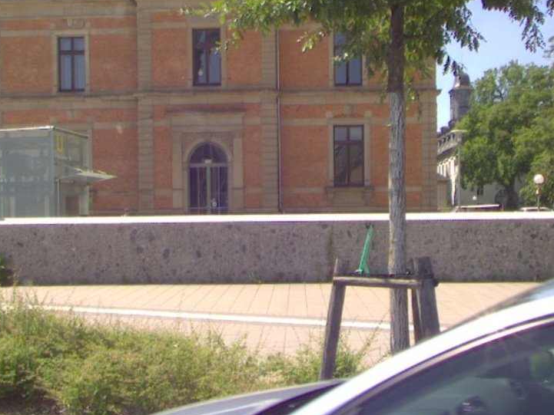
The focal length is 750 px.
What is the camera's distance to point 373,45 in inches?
197

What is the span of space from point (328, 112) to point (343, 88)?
46.4 inches

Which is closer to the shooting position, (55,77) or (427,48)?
(427,48)

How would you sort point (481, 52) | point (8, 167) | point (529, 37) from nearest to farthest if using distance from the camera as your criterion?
point (529, 37) → point (481, 52) → point (8, 167)

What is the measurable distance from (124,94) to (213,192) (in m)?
7.16

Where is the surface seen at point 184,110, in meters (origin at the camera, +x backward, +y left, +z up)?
(-32.86, 4.05, 4.06)

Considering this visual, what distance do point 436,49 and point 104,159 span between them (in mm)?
29721

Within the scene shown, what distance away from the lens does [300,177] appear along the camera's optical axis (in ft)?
110

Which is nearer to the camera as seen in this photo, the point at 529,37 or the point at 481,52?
the point at 529,37

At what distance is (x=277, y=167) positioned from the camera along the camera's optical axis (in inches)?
1294

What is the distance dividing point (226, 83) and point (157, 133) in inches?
144

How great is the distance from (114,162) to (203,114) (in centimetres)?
465

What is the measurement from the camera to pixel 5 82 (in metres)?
33.8

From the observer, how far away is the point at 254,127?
32.7 m

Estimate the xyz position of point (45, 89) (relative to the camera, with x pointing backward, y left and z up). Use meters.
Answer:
(-33.80, 10.38, 5.10)

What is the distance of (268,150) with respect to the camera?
3267 centimetres

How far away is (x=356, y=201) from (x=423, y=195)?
2.91 metres

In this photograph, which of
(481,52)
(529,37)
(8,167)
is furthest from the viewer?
(8,167)

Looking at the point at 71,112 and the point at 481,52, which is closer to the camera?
the point at 481,52

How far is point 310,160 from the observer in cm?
3344

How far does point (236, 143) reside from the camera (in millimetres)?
32661

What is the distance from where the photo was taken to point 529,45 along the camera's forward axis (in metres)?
5.21

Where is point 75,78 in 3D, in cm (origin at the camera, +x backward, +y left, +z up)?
(-3408, 912, 561)
